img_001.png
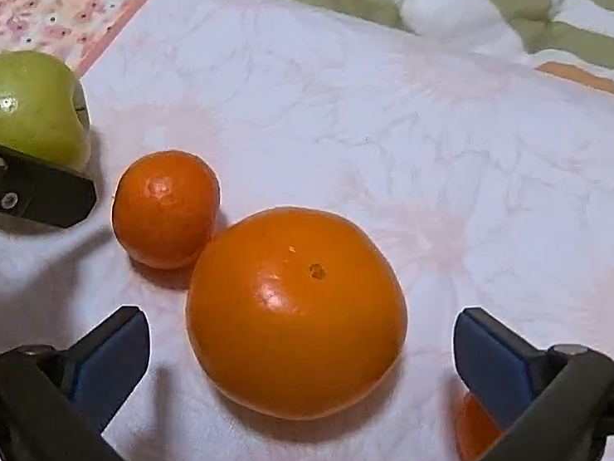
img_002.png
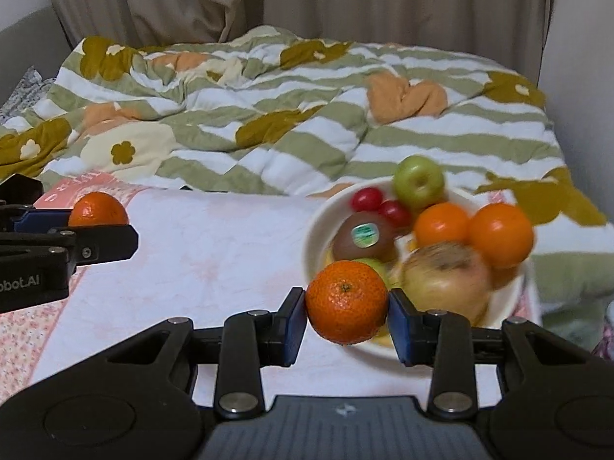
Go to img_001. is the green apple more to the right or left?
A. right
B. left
B

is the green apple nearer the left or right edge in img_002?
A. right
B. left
A

